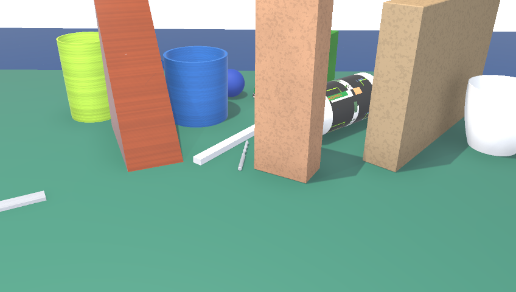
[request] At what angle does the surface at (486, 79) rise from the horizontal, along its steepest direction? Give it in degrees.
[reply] 89
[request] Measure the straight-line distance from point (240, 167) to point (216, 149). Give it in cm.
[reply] 4.7
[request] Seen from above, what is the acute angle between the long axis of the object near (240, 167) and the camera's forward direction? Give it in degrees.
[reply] 5
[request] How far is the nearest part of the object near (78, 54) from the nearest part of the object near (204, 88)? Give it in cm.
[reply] 3.9
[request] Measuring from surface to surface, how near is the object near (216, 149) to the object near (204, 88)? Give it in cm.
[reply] 4.8
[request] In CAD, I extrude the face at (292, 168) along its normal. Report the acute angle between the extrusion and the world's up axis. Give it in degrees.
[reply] 90
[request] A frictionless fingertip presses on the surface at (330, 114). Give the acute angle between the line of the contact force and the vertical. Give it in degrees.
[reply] 77
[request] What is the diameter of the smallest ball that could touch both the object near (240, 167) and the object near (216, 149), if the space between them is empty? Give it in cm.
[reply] 0.6
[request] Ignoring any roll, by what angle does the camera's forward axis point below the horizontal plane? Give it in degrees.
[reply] 26
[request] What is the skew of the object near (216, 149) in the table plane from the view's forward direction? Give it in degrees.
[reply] 36
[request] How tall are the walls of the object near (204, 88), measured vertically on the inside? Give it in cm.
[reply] 8.3
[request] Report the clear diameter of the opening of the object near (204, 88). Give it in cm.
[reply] 7.7
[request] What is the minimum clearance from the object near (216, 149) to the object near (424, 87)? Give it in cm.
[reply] 13.9
